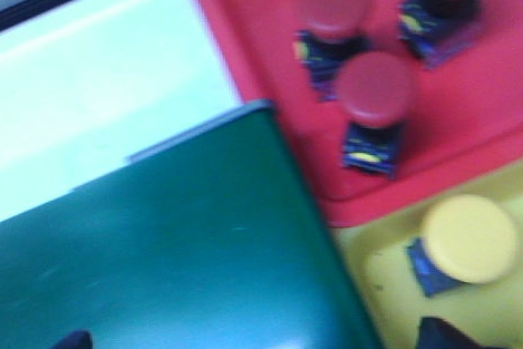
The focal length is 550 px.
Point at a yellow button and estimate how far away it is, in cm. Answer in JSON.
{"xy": [470, 235], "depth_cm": 23.3}
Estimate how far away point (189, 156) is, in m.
0.271
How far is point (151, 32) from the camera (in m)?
0.382
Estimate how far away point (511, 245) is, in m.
0.230
